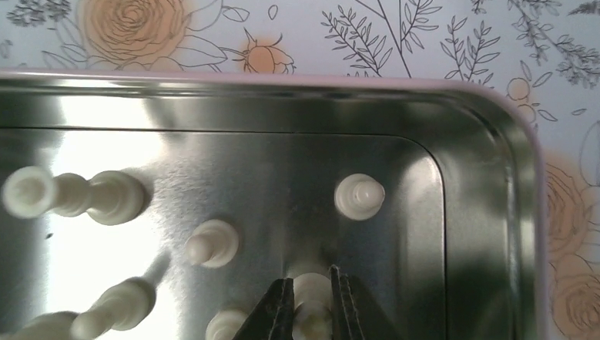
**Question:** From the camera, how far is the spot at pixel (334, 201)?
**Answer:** Looks like 4.6 in.

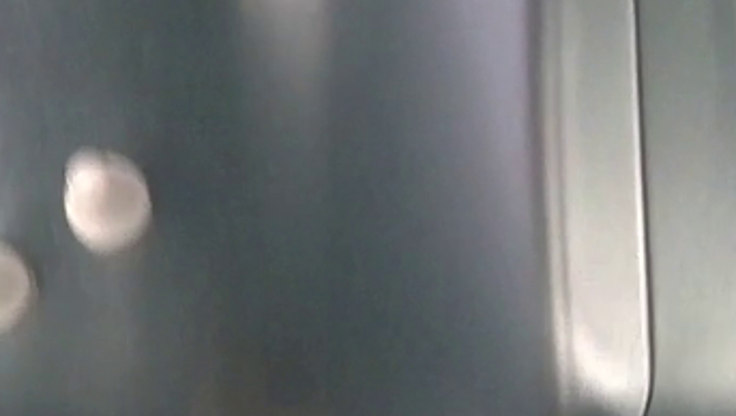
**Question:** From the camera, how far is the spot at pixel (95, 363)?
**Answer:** Looks like 6.7 in.

